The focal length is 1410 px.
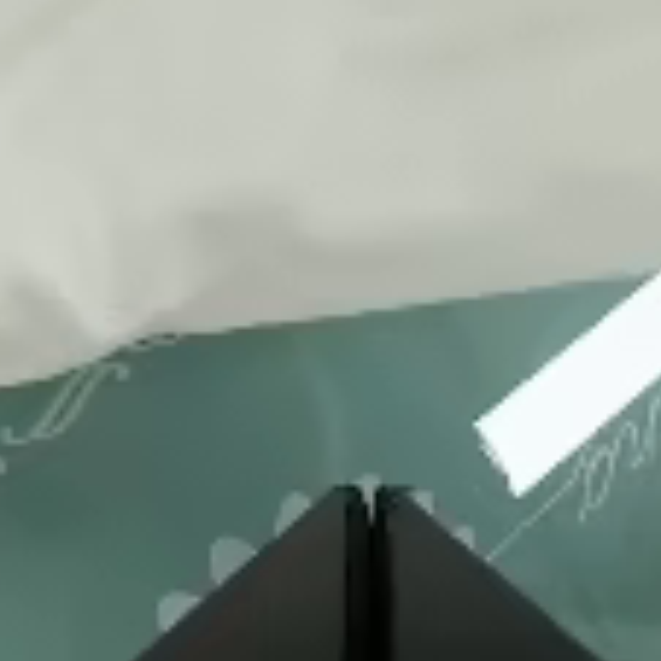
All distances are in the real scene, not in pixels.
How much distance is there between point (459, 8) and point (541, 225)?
63 mm

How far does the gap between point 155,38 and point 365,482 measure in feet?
0.42

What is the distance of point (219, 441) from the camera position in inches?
13.73

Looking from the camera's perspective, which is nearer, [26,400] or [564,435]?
[26,400]

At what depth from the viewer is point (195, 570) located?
0.35 metres

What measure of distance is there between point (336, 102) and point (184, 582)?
0.12 metres

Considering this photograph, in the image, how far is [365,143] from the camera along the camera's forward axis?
1.164 ft

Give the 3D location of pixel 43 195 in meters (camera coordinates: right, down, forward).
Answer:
(-0.063, -0.030, 0.314)

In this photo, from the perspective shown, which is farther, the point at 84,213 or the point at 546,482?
the point at 546,482

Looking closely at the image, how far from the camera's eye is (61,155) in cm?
31.6

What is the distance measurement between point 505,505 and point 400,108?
0.12 m

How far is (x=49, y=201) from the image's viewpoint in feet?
1.03

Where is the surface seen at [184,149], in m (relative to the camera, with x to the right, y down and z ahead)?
(-0.034, -0.042, 0.330)

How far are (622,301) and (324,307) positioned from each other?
0.10 metres

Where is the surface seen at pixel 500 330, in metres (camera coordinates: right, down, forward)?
(0.047, 0.000, 0.392)

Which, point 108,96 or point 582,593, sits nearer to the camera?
point 108,96

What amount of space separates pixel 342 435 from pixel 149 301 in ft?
0.22

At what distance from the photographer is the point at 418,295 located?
0.37m

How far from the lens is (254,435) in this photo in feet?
1.16

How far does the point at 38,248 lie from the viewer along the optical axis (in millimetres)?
313

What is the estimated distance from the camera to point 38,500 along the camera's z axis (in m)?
0.33
